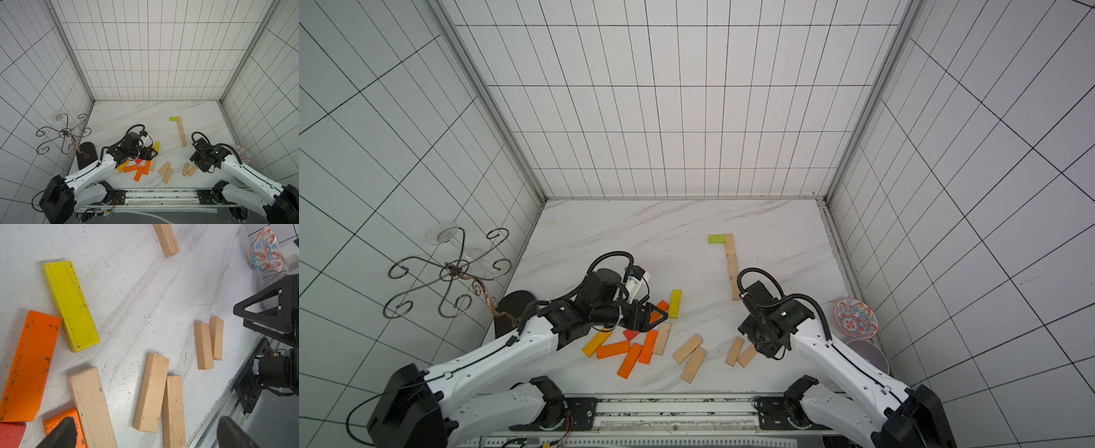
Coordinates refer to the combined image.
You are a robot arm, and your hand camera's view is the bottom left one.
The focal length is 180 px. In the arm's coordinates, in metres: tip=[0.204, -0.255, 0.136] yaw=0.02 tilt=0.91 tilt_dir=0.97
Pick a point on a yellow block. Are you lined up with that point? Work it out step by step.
Yellow block: pixel (72, 307)
Where the gripper would land if lowered vertically: (79, 398)
Offset right in the image ≈ -0.015 m
Offset up in the image ≈ 0.084 m
Image right, in the arm's axes = (cos(yaw), sin(yaw)) = (cos(0.02), sin(0.02)) = (1.000, 0.020)
Image up, in the arm's axes = (-sin(yaw), cos(yaw)) = (-0.020, 1.000)
Move = offset right · image right + offset up · image up = -0.015 · (1.000, 0.020) + 0.084 · (-0.020, 1.000) = (-0.017, 0.084) m
Goal = tip + move = (0.204, -0.255) + (-0.017, 0.084) = (0.187, -0.171) m
Length of the move = √((-0.017)² + 0.084²) = 0.086 m
Lined up (within 0.02 m)? 0.086 ≥ 0.02, so no
